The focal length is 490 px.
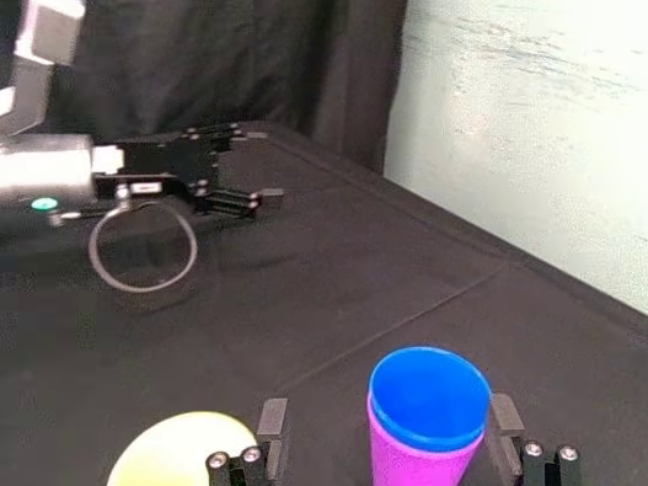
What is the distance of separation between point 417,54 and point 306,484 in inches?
33.58

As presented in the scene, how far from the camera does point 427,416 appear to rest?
0.284 m

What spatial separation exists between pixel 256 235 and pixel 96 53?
41.8 cm

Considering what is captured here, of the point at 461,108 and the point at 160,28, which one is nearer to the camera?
the point at 160,28

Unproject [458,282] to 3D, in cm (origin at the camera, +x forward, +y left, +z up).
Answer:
(48.7, -13.7, -4.0)

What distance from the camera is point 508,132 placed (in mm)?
817

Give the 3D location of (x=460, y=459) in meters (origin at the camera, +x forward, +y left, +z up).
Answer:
(0.228, -0.067, -0.106)

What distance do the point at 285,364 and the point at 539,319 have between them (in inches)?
9.40

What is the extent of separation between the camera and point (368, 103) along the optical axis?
0.901 metres

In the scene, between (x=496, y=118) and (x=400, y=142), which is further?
(x=400, y=142)

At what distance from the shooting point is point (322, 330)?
0.420 metres

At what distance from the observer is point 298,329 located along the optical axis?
0.421 meters

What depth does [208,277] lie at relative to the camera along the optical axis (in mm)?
485

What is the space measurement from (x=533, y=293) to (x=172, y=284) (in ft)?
1.164

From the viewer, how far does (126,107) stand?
0.796m

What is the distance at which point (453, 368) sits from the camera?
0.267m

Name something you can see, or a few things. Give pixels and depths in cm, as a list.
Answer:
- purple cup (418, 476): 23.3 cm
- blue cup (428, 396): 28.1 cm
